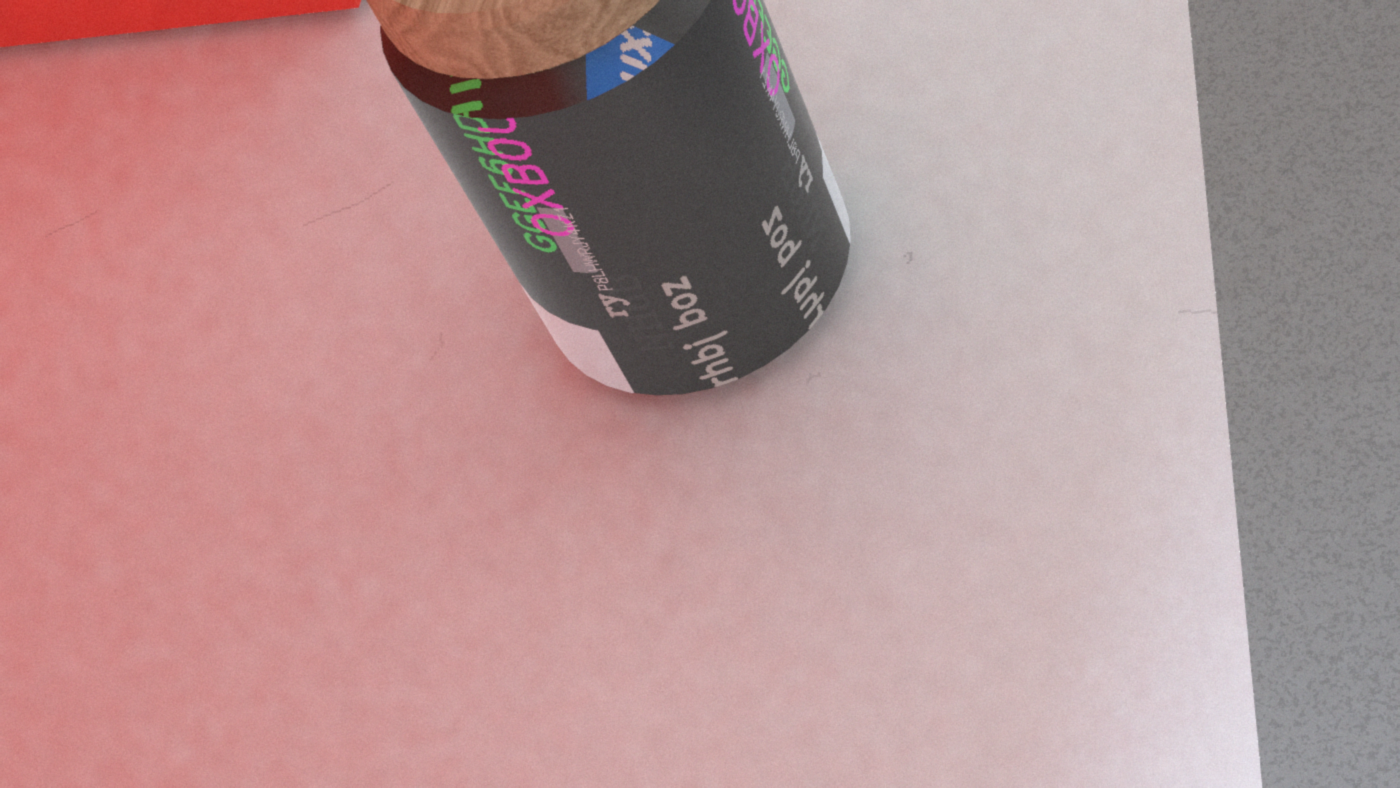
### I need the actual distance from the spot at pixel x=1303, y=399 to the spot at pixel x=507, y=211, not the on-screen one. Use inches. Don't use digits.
thirty-one inches

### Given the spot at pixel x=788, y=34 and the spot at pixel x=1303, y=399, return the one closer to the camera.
the spot at pixel x=788, y=34

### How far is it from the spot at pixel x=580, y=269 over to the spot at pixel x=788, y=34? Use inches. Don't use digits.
four inches

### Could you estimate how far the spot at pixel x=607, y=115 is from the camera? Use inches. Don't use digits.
fourteen inches

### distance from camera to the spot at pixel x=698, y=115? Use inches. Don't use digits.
fifteen inches

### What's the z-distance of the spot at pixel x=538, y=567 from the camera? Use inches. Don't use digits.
sixteen inches

